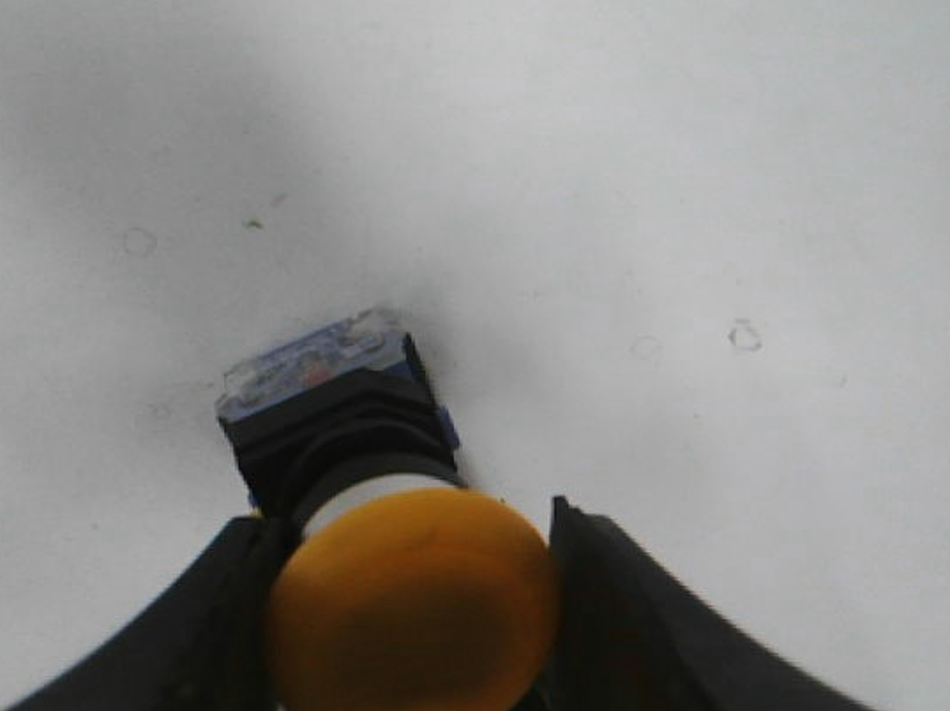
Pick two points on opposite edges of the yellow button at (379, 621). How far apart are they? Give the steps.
Physical size: about 3.7 cm
Edge pixels: (267, 621), (557, 621)
Size in the image = 557 - 267 = 290 px
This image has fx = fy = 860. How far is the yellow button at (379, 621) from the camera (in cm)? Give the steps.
Distance from the camera = focal length * physical size / size in the image = 860 * 3.7 / 290 = 11.0 cm
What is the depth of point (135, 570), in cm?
17.8
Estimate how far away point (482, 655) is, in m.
0.109
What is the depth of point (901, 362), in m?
0.205
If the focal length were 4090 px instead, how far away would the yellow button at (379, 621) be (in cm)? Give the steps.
Distance from the camera = focal length * physical size / size in the image = 4090 * 3.7 / 290 = 52.2 cm
